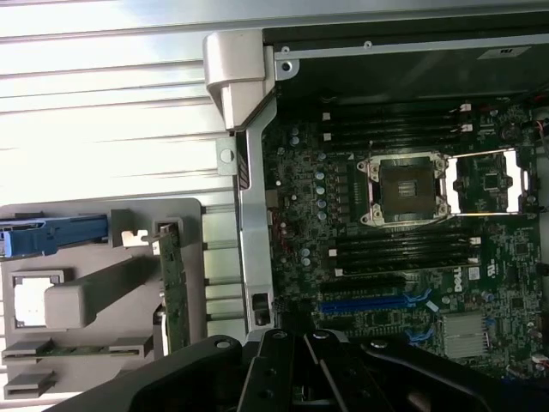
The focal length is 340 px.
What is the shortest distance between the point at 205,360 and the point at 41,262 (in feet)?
1.159

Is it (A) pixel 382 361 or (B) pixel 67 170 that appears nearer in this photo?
(A) pixel 382 361

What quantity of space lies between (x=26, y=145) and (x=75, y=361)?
0.243 metres

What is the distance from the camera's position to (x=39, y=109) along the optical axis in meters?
0.364

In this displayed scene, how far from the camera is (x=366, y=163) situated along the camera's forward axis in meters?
0.349

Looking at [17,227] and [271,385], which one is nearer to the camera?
[271,385]

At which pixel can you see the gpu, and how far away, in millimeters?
(174,292), 310 millimeters

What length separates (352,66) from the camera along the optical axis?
8.91 inches

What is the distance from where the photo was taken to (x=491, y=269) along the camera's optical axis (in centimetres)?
35.6

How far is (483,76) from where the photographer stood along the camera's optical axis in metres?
0.288

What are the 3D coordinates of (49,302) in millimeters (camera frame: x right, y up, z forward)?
(-151, -62, 225)

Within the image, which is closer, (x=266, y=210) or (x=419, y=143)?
(x=266, y=210)

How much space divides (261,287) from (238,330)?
0.194m

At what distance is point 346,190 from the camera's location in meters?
0.346

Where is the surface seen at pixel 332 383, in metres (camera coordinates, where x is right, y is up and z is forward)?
(0.015, -0.043, 0.084)

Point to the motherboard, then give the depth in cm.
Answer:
(387,257), 35.1 cm

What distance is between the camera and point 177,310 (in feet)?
1.019

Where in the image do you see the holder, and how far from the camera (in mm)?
[87,257], 364 mm

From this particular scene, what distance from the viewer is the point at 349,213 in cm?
35.1

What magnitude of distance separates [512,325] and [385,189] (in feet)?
0.666
